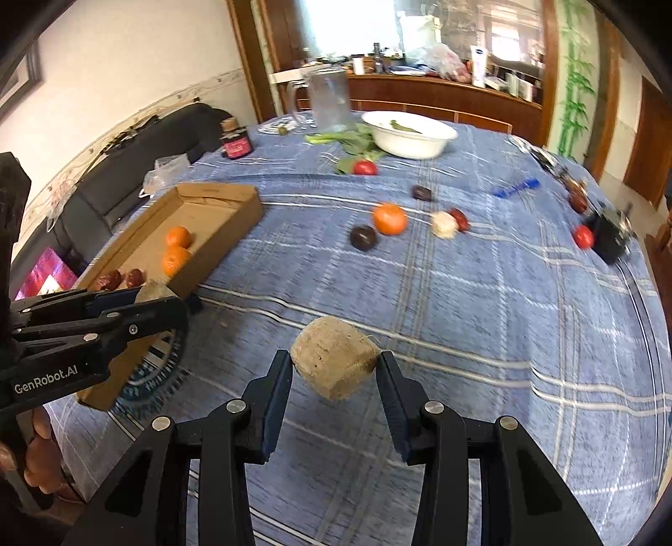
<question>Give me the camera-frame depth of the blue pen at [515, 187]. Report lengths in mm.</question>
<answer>approx. 285 mm</answer>
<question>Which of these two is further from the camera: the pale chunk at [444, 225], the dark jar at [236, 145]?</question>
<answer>the dark jar</answer>
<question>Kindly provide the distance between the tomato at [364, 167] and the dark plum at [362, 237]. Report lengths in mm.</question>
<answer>approx. 136 mm</answer>
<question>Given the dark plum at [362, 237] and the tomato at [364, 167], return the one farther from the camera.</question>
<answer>the tomato</answer>
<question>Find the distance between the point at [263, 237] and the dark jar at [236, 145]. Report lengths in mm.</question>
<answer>approx. 313 mm</answer>
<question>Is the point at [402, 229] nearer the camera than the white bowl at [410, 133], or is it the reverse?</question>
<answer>the point at [402, 229]</answer>
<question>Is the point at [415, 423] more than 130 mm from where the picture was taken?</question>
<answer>no</answer>
